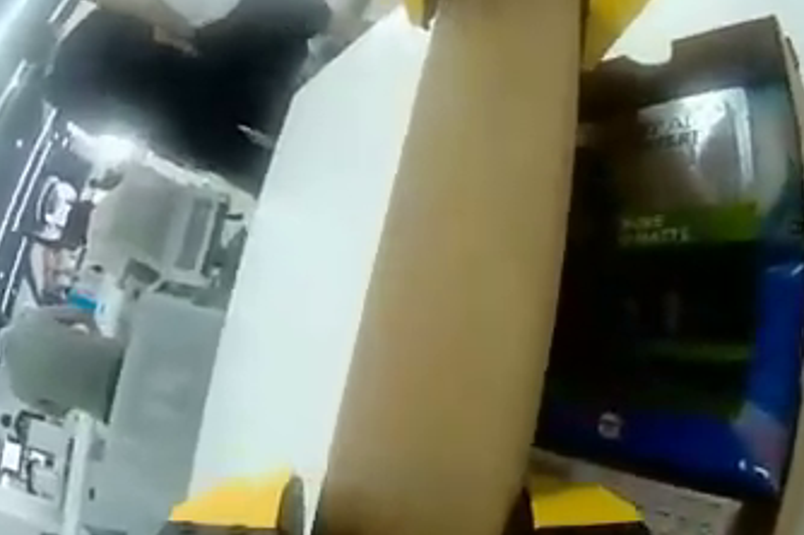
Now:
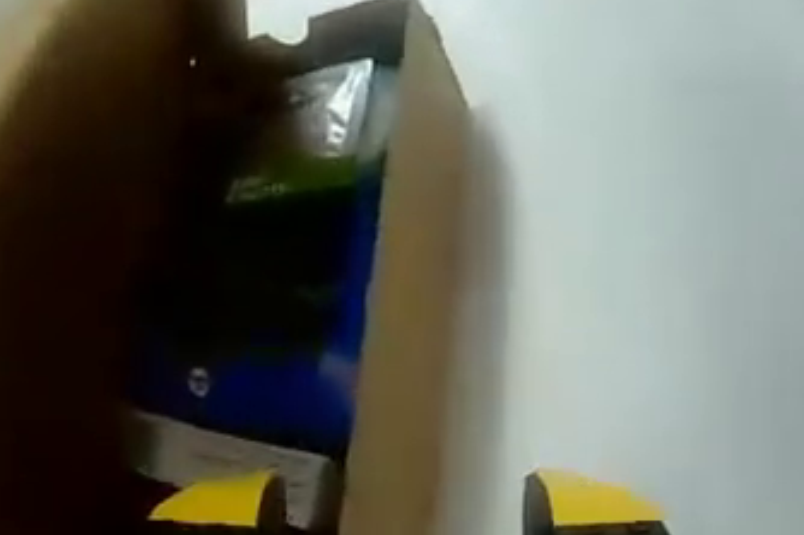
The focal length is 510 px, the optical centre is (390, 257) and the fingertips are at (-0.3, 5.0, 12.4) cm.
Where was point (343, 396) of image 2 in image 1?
[770, 454]
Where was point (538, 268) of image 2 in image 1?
out of view
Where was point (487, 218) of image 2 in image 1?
out of view
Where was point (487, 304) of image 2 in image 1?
out of view
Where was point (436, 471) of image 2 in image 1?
[794, 504]
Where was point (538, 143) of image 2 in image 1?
out of view
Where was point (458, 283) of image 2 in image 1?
out of view
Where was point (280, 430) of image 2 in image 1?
[698, 477]
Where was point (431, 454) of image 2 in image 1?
[795, 493]
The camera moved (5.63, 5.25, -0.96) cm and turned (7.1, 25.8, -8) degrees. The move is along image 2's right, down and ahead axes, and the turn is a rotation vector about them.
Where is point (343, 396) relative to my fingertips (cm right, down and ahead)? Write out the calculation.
Same point in image 1: (770, 454)
Lens distortion: too large to triangulate
Depth ≈ 19.8 cm
Right of the camera ≈ -1.9 cm
Down from the camera ≈ 5.6 cm
From the fingertips = (right, down, depth) − fingertips = (-1.9, 5.6, 19.8) − (-0.3, 5.0, 12.4) = (-1.6, 0.6, 7.4) cm
Would closing now pinch that exact spot? no
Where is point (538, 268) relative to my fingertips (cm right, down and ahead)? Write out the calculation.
Same point in image 1: out of view, so can't triangulate
Depth ≈ 25.8 cm
Right of the camera ≈ 7.7 cm
Down from the camera ≈ 0.6 cm
From the fingertips = (right, down, depth) − fingertips = (7.7, 0.6, 25.8) − (-0.3, 5.0, 12.4) = (8.0, -4.4, 13.4) cm
Would closing now pinch that exact spot? no
